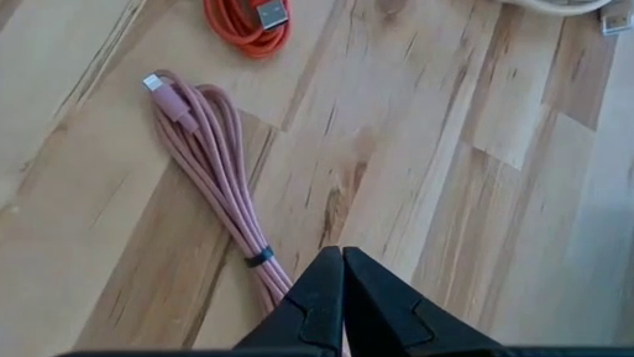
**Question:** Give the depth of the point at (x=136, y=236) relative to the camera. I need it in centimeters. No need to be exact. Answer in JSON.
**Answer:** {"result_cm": 17}

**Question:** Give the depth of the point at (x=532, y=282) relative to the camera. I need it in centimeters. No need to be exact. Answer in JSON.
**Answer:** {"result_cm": 22}

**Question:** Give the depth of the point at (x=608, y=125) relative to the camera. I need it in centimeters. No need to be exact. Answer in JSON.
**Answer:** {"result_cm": 26}

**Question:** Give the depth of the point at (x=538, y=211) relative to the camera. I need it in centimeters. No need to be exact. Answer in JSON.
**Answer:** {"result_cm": 23}

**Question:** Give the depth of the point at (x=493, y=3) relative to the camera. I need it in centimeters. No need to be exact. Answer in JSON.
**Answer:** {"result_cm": 25}

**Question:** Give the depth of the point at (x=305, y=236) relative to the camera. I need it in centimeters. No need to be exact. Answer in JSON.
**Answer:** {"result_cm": 19}

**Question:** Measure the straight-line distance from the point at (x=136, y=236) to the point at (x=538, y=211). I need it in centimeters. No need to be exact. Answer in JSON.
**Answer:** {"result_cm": 22}

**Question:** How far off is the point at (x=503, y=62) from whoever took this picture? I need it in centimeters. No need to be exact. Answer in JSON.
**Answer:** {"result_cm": 25}

